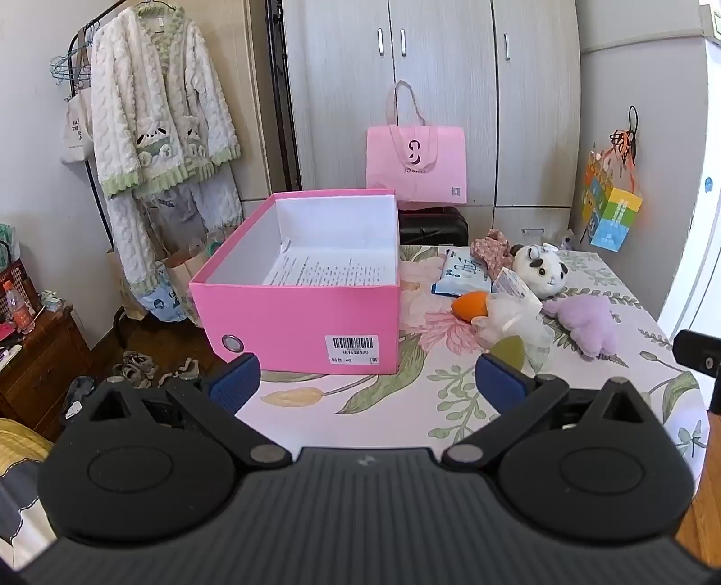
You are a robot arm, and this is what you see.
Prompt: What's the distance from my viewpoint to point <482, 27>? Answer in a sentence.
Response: I'd estimate 84.1cm.

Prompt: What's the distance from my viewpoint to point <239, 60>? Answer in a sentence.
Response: I'd estimate 101.7cm.

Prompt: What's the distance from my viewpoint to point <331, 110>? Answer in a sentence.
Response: I'd estimate 103.1cm.

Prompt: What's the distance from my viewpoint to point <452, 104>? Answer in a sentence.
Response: I'd estimate 99.8cm.

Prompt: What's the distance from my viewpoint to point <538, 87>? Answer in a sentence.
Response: I'd estimate 92.9cm.

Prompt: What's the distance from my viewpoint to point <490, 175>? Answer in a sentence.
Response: I'd estimate 111.6cm.

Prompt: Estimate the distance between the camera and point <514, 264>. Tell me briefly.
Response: About 43.9cm from the camera.

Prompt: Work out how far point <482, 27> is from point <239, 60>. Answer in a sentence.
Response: They're about 88.8cm apart.

